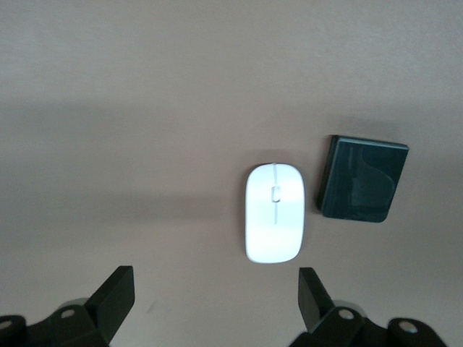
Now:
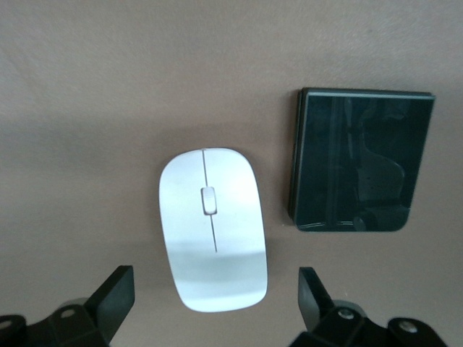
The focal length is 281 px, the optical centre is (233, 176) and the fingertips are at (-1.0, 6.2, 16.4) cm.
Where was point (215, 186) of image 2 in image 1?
[280, 186]
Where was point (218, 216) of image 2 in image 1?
[280, 203]
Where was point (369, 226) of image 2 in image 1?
[363, 218]
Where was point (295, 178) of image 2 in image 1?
[324, 186]
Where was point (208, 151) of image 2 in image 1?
[278, 165]
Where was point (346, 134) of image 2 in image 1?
[357, 165]
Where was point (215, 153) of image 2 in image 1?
[282, 167]
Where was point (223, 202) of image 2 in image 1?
[283, 195]
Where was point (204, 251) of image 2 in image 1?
[268, 222]
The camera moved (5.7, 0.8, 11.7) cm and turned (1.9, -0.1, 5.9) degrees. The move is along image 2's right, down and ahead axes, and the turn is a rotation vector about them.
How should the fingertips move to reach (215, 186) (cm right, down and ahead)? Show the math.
In image 1: (280, 186)
Lens distortion: small
With the camera's turn undone = (280, 186) rotated by (-1.9, 0.1, -5.9) degrees = (282, 190)
Shift in x = 282 - 215 = 67 px
Pixels from centre = 282 - 233 = 49 px
Depth = (focal length * move right - pixels from centre * move ahead) / shift = (281 * 5.7 - 49 * 11.7) / 67 = (1601.7 - 573.3) / 67 = 1028.4 / 67 = 15.3 cm
Right of the camera = (x - centre x) * depth / focal length = (215 - 233) * 15.3 / 281 = -1.0 cm
Down from the camera = (y - centre y) * depth / focal length = (186 - 176) * 15.3 / 281 = 0.5 cm
From the fingertips = (right, down, depth) - fingertips = (-1.0, 0.5, 15.3) - (-1.0, 6.2, 16.4) = (0.0, -5.7, -1.1) cm
Between the fingers? no
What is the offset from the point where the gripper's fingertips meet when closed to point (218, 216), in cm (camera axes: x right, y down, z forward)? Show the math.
In image 1: (280, 203)
Lens distortion: small
With the camera's turn undone = (280, 203) rotated by (-1.9, 0.1, -5.9) degrees = (284, 207)
Shift in x = 284 - 218 = 66 px
Pixels from centre = 284 - 233 = 51 px
Depth = (focal length * move right - pixels from centre * move ahead) / shift = (281 * 5.7 - 51 * 11.7) / 66 = (1601.7 - 596.7) / 66 = 1005 / 66 = 15.2 cm
Right of the camera = (x - centre x) * depth / focal length = (218 - 233) * 15.2 / 281 = -0.8 cm
Down from the camera = (y - centre y) * depth / focal length = (216 - 176) * 15.2 / 281 = 2.2 cm
From the fingertips = (right, down, depth) - fingertips = (-0.8, 2.2, 15.2) - (-1.0, 6.2, 16.4) = (0.2, -4.0, -1.2) cm
Between the fingers? no
